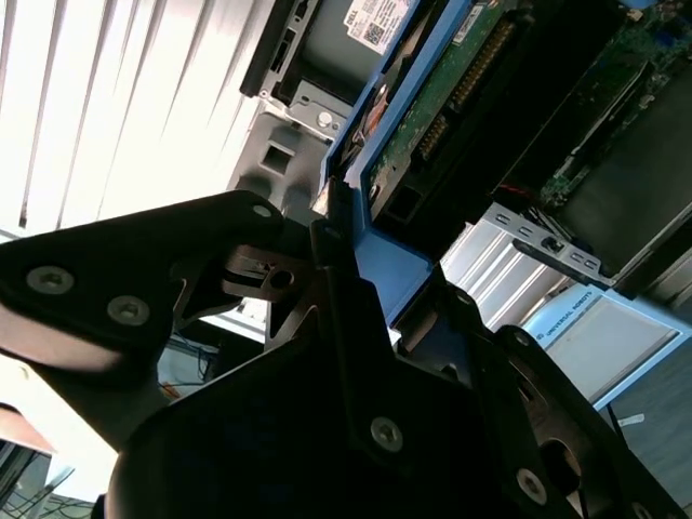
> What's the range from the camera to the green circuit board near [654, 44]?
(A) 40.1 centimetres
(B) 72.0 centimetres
A
